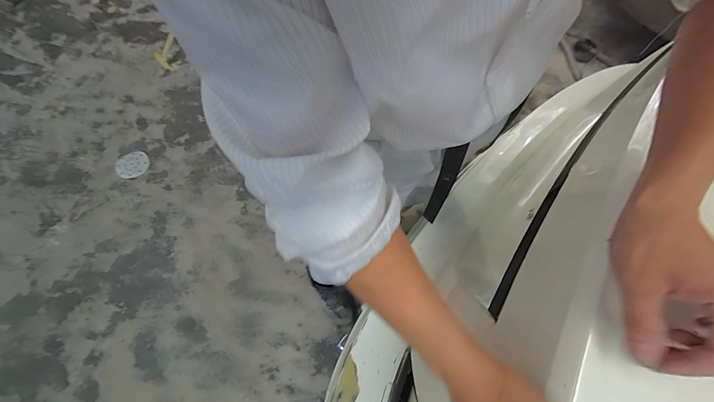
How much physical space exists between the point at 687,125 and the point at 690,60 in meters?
0.060

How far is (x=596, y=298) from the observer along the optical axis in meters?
0.282

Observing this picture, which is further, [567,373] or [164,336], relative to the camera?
[164,336]

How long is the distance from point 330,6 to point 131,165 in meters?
1.631

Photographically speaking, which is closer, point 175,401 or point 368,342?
point 368,342

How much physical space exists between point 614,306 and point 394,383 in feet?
1.307

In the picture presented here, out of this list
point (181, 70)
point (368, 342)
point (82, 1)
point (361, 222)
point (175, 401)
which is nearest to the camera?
point (361, 222)

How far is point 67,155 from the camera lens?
148.4cm

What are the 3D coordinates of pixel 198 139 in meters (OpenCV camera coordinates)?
(-0.795, -0.310, 1.514)

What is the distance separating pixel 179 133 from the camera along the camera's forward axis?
1511 millimetres

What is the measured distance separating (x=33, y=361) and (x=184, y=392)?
0.595 meters

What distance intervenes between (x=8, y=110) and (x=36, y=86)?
17.9 centimetres

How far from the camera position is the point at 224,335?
1163mm

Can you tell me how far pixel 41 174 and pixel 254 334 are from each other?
4.307ft

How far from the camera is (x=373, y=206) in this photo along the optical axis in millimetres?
256

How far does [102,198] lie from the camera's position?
137.9cm

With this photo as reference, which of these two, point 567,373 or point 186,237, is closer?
point 567,373

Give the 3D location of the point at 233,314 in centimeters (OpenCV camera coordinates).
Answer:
(-49.2, 45.2, 120.2)

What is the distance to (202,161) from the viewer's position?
1460 millimetres

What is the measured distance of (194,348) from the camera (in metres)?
1.137

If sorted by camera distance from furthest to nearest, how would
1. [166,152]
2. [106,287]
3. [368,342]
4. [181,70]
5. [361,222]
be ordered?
[181,70] > [166,152] > [106,287] > [368,342] > [361,222]

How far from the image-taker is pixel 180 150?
147.8 centimetres

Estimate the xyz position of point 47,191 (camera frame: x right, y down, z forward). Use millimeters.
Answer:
(-1447, -44, 1408)
